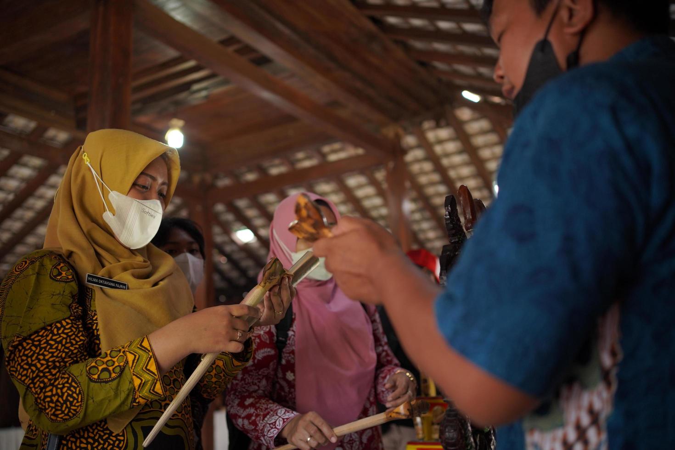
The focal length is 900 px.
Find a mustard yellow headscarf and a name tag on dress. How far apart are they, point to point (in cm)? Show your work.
Mustard yellow headscarf: pixel (107, 253), depth ≈ 173.7 cm
Name tag on dress: pixel (105, 282), depth ≈ 166.5 cm
Difference in the image plane ≈ 5.3 cm
Depth difference = 173.7 - 166.5 = 7.2 cm
Straight-line distance = sqrt(difference in the image plane^2 + depth difference^2) = sqrt(5.3^2 + 7.2^2) = 8.9 cm
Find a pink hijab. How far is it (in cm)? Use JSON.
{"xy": [326, 336], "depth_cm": 208.2}
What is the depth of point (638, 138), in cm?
103.8
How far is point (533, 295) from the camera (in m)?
1.008
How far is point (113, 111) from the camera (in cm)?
291.7
